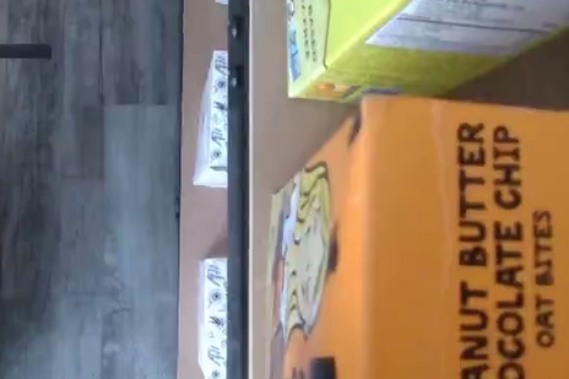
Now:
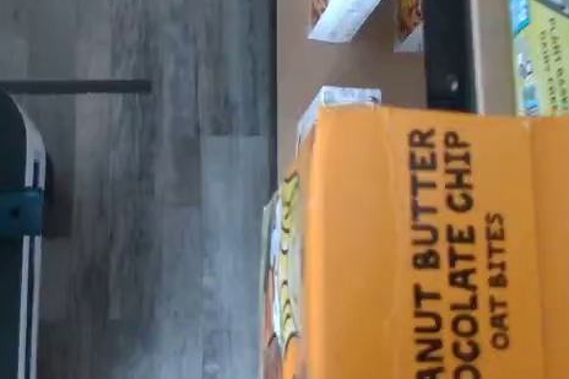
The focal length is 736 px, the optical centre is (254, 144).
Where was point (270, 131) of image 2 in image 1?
[177, 100]
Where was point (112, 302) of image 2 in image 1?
[5, 280]
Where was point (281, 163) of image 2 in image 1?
[185, 132]
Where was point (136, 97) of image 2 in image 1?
[35, 63]
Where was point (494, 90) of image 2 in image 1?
[265, 36]
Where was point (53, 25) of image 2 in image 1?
out of view
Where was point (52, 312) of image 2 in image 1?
out of view
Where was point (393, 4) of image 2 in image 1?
out of view
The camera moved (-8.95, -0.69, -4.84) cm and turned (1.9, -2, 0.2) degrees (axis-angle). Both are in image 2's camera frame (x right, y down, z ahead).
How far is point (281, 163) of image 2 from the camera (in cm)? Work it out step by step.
In image 1: (185, 132)
Lens distortion: small
Without the rotation = (185, 132) rotated by (-1.9, 2, -0.2) degrees = (211, 157)
Parallax in x = 211 - 281 = -70 px
Pixels from centre = 211 - 254 = -43 px
Depth = (focal length * move right - pixels from centre * move ahead) / parallax = (736 * (-8.95) - (-43) * (-4.84)) / (-70) = (-6587.2 - 208.12) / (-70) = -6795.32 / (-70) = 97.1 cm
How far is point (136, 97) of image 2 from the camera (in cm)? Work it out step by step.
In image 1: (35, 63)
Lens distortion: small
Without the rotation = (35, 63) rotated by (-1.9, 2, -0.2) degrees = (63, 89)
Parallax in x = 63 - 136 = -73 px
Pixels from centre = 63 - 254 = -191 px
Depth = (focal length * move right - pixels from centre * move ahead) / parallax = (736 * (-8.95) - (-191) * (-4.84)) / (-73) = (-6587.2 - 924.44) / (-73) = -7511.64 / (-73) = 102.9 cm
